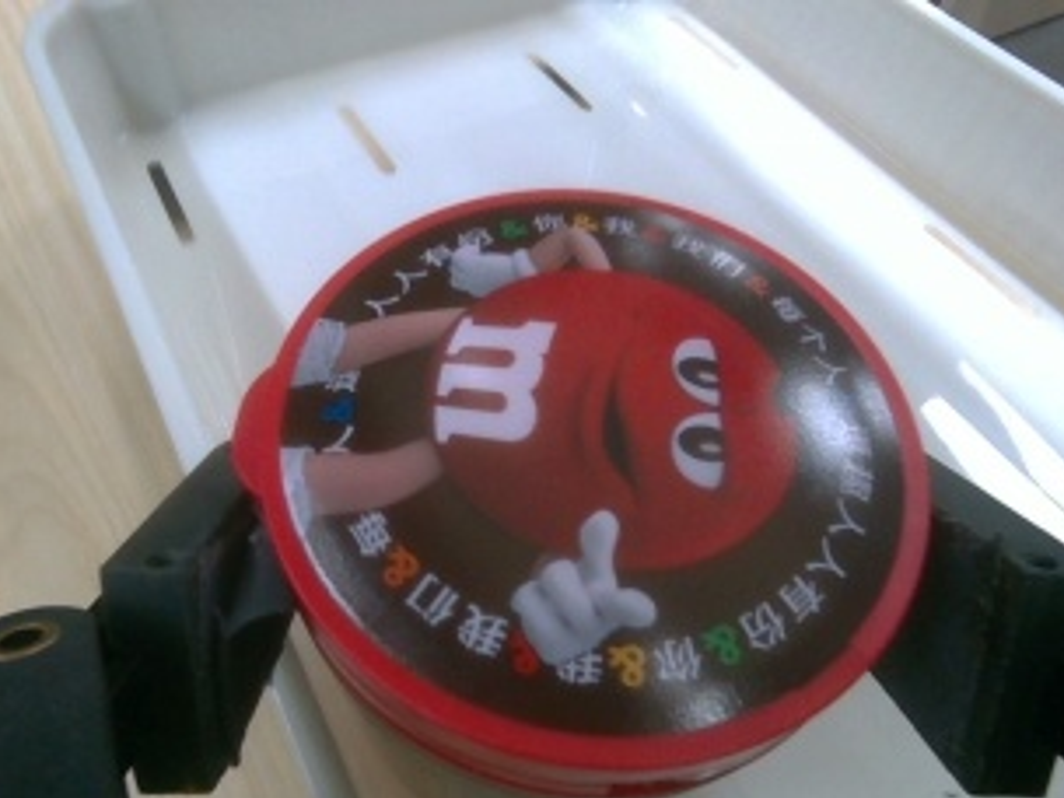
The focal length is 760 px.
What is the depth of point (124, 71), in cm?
19.8
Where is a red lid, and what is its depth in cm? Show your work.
Pixel: (582, 460)
Opposite edges: (417, 225), (764, 746)
Size in pixels = sqrt((764 - 417)**2 + (746 - 225)**2) = 626 px
True size ~ 6.5 cm
Depth = focal length * true size / size in pixels = 760 * 6.5 / 626 = 7.9 cm
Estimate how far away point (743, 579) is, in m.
0.070
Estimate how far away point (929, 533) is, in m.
0.079
